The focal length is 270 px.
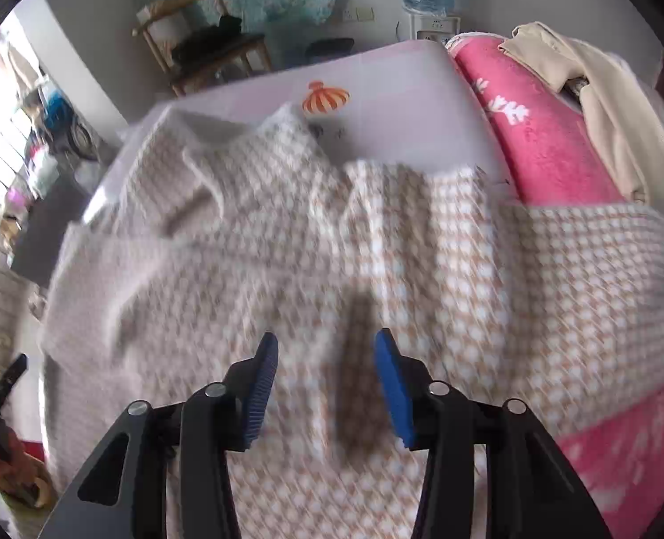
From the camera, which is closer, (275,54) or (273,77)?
(273,77)

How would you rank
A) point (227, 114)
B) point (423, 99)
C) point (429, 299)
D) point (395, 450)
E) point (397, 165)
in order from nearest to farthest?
point (395, 450), point (429, 299), point (397, 165), point (423, 99), point (227, 114)

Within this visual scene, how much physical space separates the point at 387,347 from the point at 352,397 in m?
0.051

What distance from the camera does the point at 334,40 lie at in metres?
1.050

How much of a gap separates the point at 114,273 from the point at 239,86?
338 millimetres

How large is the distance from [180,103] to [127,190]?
0.263 metres

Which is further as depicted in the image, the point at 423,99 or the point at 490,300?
the point at 423,99

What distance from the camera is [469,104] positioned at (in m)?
0.211

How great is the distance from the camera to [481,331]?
12.6 cm

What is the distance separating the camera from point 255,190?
0.688ft

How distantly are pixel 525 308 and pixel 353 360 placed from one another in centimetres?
10.8

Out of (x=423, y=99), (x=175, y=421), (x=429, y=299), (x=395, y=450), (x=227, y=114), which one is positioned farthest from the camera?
(x=227, y=114)

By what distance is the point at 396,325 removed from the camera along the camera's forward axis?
5.43 inches

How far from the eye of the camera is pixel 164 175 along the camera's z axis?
0.744 ft

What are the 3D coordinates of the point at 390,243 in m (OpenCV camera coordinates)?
(0.033, -0.015, 0.152)

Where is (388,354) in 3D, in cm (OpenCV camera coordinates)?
(2.2, 3.2, 9.8)

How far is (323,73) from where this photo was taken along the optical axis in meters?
0.315

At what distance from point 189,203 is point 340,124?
168mm

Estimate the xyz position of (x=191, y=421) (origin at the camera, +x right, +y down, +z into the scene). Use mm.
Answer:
(-38, 41, 59)

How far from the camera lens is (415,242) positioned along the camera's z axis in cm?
15.8

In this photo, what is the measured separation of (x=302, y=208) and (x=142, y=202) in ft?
0.589

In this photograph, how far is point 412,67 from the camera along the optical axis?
25.9 centimetres

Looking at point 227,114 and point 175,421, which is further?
point 227,114
